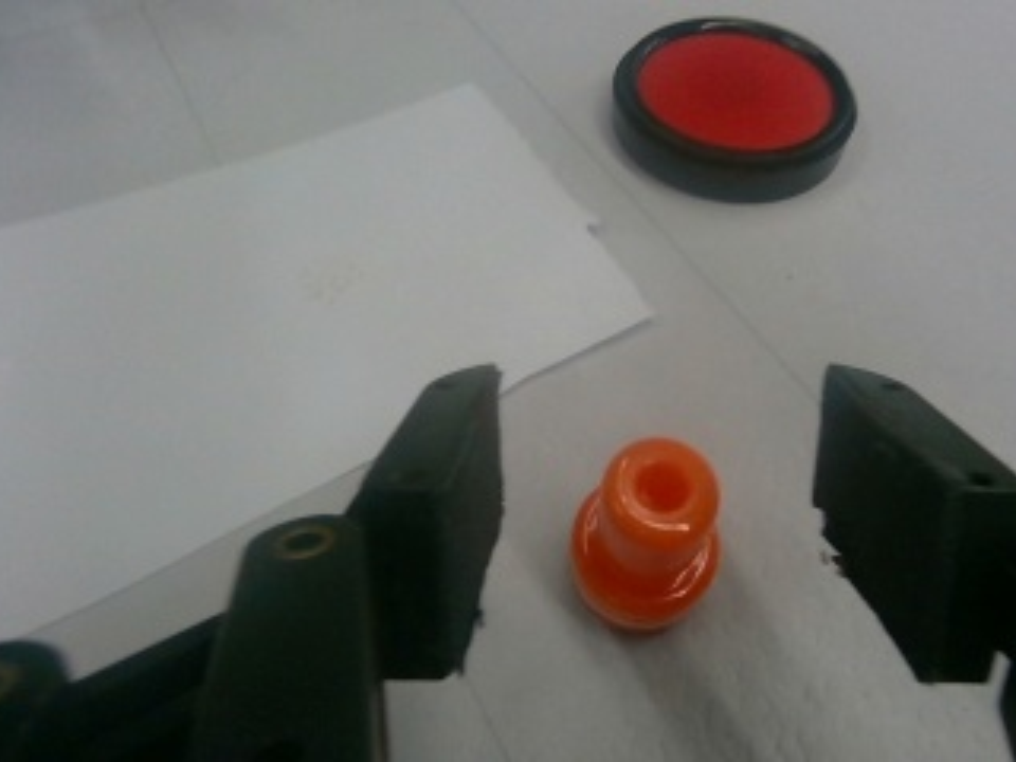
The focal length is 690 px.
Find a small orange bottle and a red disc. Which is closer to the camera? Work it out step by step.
Small orange bottle: pixel (642, 528), depth ~ 9.9 cm
Red disc: pixel (731, 87), depth ~ 19.6 cm
Compare the depths: 9.9 < 19.6
Answer: small orange bottle
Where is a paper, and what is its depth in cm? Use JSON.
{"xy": [195, 334], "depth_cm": 15.8}
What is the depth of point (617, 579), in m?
0.115
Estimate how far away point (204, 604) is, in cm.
12.7
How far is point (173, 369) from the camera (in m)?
0.153
